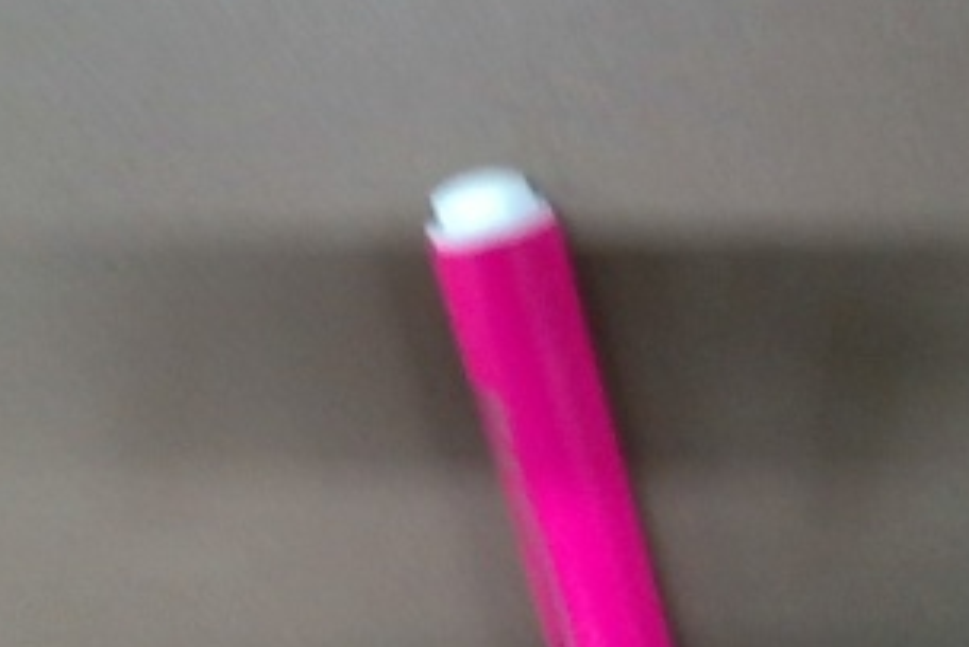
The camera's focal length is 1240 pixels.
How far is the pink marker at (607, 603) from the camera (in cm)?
15.4
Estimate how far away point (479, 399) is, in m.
0.151
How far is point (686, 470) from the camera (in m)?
0.156
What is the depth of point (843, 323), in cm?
15.2
